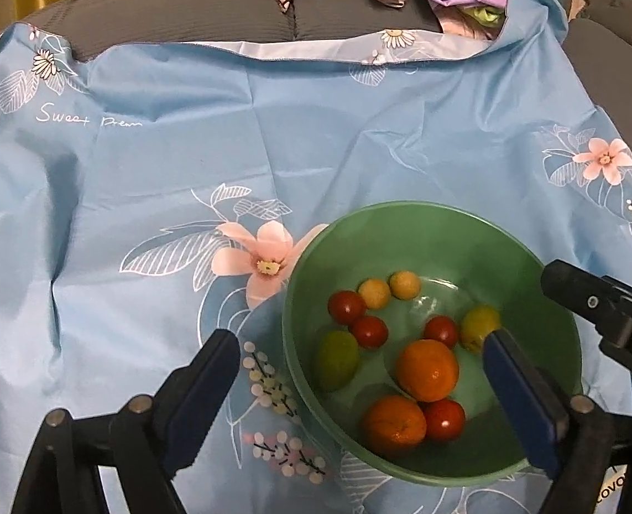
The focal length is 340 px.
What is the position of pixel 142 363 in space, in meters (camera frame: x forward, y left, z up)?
(0.228, 0.135, -0.082)

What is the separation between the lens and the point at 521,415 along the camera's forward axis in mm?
71

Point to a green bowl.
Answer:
(420, 211)

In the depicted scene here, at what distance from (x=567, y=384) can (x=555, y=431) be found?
0.163 metres

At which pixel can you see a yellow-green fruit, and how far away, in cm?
(479, 323), 23.8 cm

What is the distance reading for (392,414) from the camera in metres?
0.191

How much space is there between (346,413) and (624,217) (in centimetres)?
46.6

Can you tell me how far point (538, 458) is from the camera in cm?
5.9

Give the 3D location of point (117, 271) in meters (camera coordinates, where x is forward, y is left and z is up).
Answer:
(0.245, 0.165, -0.014)

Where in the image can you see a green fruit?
(337,358)

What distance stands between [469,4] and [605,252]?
18.05 inches

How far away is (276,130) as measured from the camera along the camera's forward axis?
0.421 meters

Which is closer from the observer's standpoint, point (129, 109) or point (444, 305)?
point (444, 305)

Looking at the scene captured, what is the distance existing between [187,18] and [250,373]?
0.473m

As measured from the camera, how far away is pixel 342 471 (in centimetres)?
19.1

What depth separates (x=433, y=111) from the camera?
0.442 metres

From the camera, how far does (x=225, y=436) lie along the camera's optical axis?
19.8 centimetres

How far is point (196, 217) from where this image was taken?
1.036 feet

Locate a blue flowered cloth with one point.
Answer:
[254,145]

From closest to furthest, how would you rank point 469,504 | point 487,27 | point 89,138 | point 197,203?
point 469,504 < point 197,203 < point 89,138 < point 487,27

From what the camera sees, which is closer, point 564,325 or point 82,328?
point 564,325
